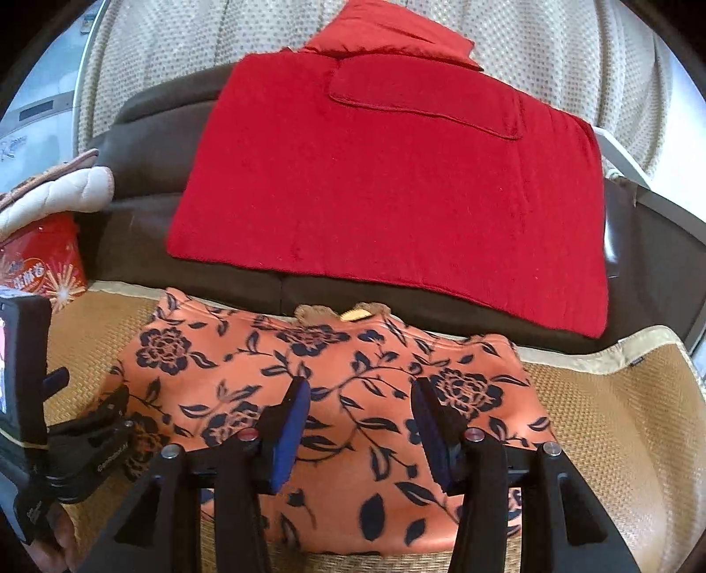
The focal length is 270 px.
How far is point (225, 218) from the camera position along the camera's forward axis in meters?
0.376

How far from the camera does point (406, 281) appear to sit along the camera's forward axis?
0.392 m

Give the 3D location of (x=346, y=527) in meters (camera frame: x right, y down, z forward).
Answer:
(-0.006, 0.151, 0.141)

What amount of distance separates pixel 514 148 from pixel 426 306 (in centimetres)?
37.4

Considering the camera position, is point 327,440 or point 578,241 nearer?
point 327,440

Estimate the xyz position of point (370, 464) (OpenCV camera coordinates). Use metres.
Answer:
(0.011, 0.121, 0.184)

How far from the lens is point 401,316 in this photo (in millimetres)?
397

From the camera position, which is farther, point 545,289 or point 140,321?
point 545,289

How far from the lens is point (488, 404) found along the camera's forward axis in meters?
0.241

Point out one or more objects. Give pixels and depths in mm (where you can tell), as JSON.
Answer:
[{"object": "mat", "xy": [618, 419]}, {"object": "floral cloth", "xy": [353, 388], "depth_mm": 239}, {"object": "red garment", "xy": [397, 176], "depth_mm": 389}]

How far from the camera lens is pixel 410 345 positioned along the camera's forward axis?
310mm

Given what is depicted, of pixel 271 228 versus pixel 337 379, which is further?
pixel 271 228

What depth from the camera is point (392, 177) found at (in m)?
0.389

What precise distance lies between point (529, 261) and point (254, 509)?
49.8cm

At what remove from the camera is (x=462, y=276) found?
395 millimetres

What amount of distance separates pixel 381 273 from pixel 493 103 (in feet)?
1.485

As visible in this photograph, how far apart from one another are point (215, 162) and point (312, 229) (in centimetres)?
22.0

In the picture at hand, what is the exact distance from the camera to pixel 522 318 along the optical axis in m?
0.401
